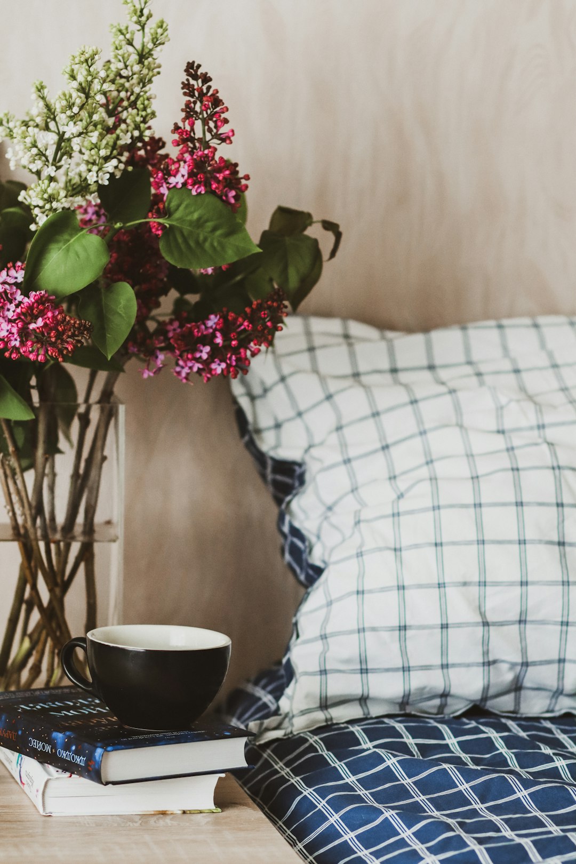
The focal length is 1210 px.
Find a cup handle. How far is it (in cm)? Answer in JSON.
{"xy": [72, 664], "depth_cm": 98.4}
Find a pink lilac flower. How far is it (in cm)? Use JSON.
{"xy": [199, 150], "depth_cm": 103.1}
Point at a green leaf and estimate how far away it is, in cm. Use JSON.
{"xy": [202, 231], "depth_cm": 101.3}
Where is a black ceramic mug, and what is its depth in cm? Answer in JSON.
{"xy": [152, 672], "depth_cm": 91.1}
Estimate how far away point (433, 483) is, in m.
1.180
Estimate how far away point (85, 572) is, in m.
1.126
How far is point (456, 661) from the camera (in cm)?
112.3
